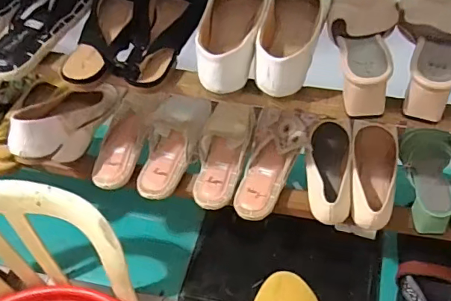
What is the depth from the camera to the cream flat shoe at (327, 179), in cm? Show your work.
Edge pixels: (328, 119), (327, 225)
Physical size across the line of sight ≈ 17.2 cm
Size in pixels = √((328 − 327)² + (225 − 119)²) = 106 px
Focal length ≈ 460 px
Depth = focal length × physical size ÷ size in pixels = 460 × 17.2 ÷ 106 = 74.6 cm
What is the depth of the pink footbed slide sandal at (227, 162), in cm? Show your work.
Edge pixels: (235, 103), (207, 209)
Physical size across the line of sight ≈ 18.3 cm
Size in pixels = √((235 − 207)² + (209 − 103)²) = 110 px
Depth = focal length × physical size ÷ size in pixels = 460 × 18.3 ÷ 110 = 76.5 cm
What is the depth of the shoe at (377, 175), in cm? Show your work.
Edge pixels: (375, 122), (372, 231)
Physical size across the line of sight ≈ 17.4 cm
Size in pixels = √((375 − 372)² + (231 − 122)²) = 109 px
Depth = focal length × physical size ÷ size in pixels = 460 × 17.4 ÷ 109 = 73.4 cm
